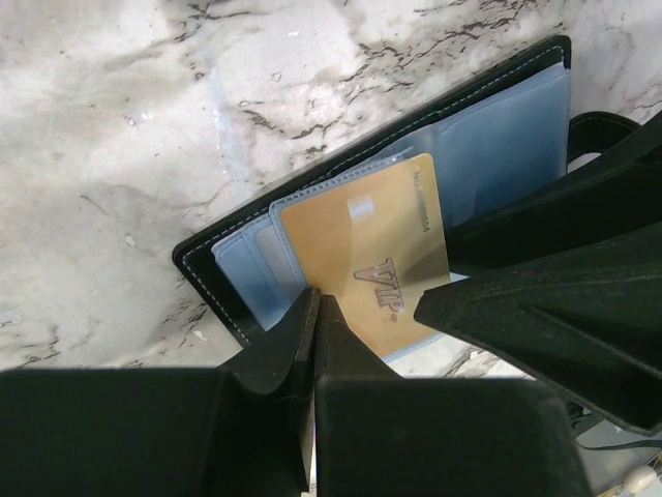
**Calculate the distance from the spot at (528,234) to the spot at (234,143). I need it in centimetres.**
10.8cm

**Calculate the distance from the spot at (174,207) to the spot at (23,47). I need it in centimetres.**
5.0cm

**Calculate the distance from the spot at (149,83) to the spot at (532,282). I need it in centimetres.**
12.1cm

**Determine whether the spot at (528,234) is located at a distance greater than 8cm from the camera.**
Yes

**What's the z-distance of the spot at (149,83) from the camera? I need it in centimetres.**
10.3cm

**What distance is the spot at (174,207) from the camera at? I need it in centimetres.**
12.2cm

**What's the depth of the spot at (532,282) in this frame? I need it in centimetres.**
12.2cm

